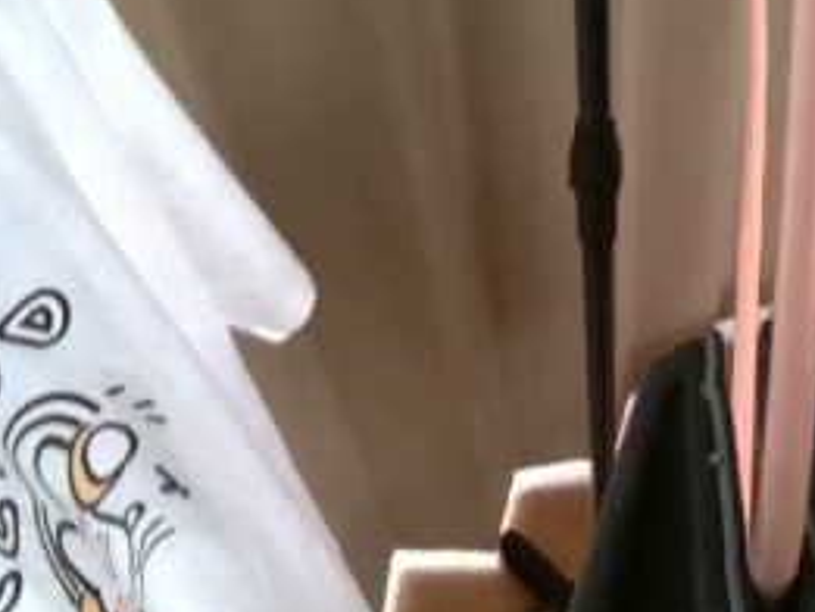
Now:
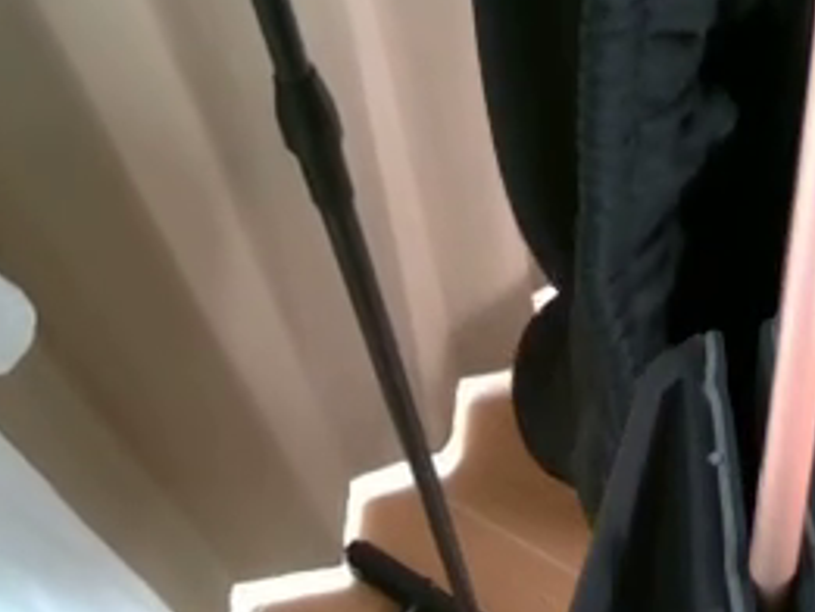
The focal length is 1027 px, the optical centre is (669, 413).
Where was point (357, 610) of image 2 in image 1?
[499, 596]
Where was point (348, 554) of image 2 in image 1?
[501, 542]
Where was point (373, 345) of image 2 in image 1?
[593, 369]
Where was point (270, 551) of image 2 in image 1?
[434, 527]
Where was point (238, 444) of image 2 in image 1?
[433, 426]
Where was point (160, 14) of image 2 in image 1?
[459, 33]
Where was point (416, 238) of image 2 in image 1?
[629, 262]
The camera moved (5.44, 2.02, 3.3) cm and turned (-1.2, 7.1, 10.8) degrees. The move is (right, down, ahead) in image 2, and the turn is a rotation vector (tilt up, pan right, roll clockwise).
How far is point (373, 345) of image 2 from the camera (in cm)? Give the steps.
Same point in image 1: (593, 369)
Lens distortion: small
Corrected for the turn = (593, 369) rotated by (1.2, -7.1, -10.8) degrees = (455, 374)
Disparity in x = 455 - 373 = 82 px
Pixels from centre = 455 - 669 = -214 px
Depth = (focal length * move right - pixels from centre * move ahead) / disparity = (1027 * 5.44 - (-214) * 3.3) / 82 = (5586.88 - (-706.2)) / 82 = 6293.08 / 82 = 76.7 cm
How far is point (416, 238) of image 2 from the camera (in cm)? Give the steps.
Same point in image 1: (629, 262)
Lens distortion: small
Corrected for the turn = (629, 262) rotated by (1.2, -7.1, -10.8) degrees = (470, 260)
Disparity in x = 470 - 416 = 54 px
Pixels from centre = 470 - 669 = -199 px
Depth = (focal length * move right - pixels from centre * move ahead) / disparity = (1027 * 5.44 - (-199) * 3.3) / 54 = (5586.88 - (-656.7)) / 54 = 6243.58 / 54 = 115.6 cm
